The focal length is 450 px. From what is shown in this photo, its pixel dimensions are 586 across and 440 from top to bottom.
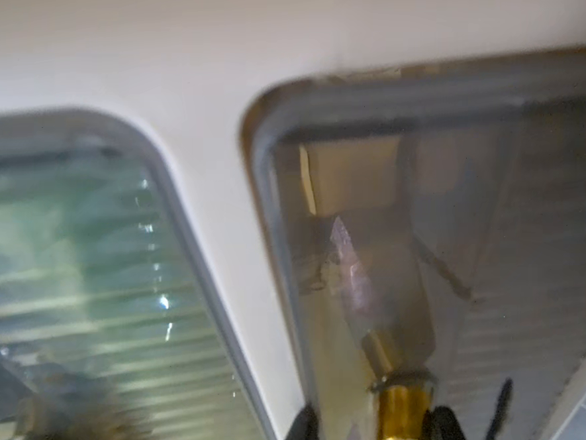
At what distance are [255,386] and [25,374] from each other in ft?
0.118

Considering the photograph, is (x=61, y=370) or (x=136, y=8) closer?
(x=136, y=8)

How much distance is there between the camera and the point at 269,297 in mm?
67

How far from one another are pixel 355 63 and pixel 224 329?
0.045 meters

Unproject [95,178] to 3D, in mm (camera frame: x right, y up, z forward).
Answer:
(-21, 5, 52)

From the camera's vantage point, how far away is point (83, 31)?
0.044m

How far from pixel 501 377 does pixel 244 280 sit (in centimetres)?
6.2

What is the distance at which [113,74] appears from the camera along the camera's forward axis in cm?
4.5

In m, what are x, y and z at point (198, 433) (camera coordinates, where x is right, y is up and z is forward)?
(-0.018, -0.041, 0.101)

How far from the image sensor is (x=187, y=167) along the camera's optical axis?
5.1 cm

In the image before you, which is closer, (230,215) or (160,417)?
(230,215)

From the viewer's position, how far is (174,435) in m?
0.101

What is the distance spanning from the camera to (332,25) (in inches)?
1.65

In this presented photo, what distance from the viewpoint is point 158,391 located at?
0.087 metres

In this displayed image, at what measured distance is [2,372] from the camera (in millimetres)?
80

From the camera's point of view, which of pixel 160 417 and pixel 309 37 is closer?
pixel 309 37
